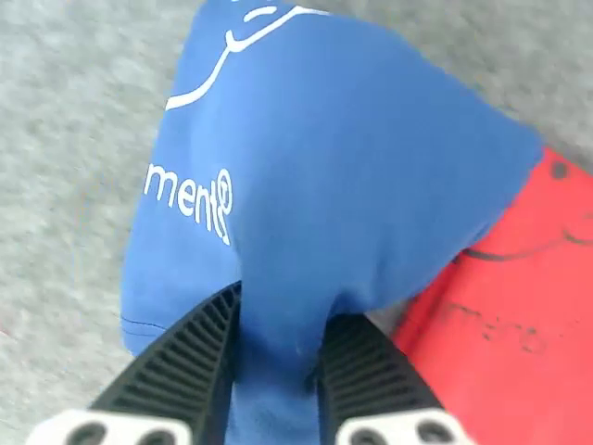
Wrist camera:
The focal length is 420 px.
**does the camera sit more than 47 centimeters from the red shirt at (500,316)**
no

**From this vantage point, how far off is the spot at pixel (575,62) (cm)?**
20.1 centimeters

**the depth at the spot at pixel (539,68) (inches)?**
7.9 inches

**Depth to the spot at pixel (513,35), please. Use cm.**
19.7 centimeters

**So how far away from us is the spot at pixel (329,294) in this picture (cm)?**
11.1 centimeters

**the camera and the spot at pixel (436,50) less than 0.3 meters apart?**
yes

